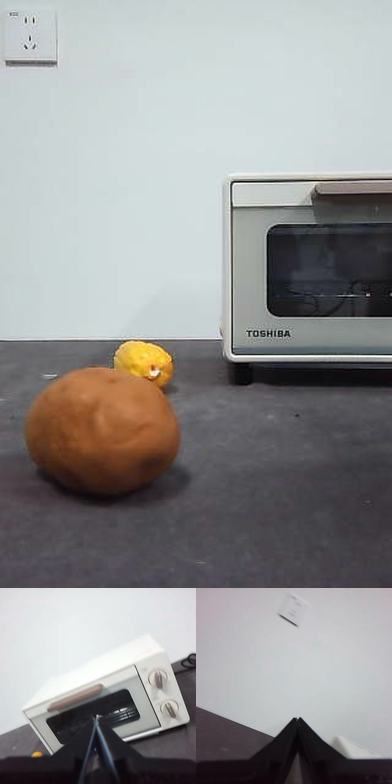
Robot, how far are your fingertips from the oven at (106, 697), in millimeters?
294
